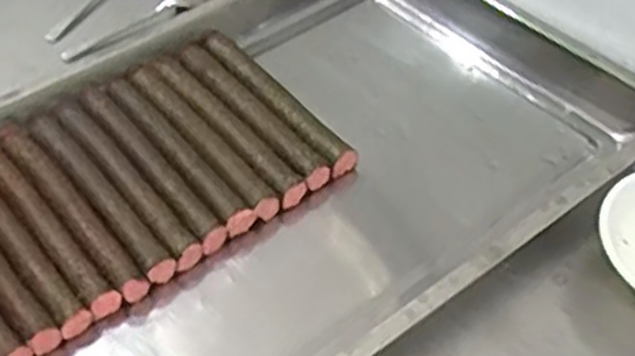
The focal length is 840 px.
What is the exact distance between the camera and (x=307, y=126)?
712 mm

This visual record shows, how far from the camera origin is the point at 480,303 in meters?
0.64

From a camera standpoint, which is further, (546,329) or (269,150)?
(269,150)

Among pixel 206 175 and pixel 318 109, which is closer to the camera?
pixel 206 175

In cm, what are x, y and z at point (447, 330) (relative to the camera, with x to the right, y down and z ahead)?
(9.4, 11.1, 61.7)

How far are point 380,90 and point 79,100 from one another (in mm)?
270

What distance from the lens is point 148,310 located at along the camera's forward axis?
0.63 metres

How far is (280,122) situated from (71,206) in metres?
0.19

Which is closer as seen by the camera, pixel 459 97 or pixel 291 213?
pixel 291 213

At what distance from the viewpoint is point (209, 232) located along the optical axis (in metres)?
0.65

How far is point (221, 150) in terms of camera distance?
697mm

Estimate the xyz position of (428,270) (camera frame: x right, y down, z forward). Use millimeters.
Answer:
(85, 71, 653)

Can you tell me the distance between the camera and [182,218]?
647 mm

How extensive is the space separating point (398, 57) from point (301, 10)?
0.11 m

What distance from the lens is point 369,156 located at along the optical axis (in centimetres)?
73.6

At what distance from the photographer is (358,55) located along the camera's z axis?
32.08 inches

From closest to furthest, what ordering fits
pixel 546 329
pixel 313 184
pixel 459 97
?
pixel 546 329, pixel 313 184, pixel 459 97

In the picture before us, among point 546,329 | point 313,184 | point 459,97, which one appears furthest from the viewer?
point 459,97

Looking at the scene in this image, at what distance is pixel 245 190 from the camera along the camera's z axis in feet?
2.21

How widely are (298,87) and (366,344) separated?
0.989ft

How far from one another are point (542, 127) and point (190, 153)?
30.9 centimetres

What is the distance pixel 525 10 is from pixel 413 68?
0.11 m

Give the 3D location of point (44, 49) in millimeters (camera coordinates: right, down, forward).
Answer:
(-268, -126, 817)
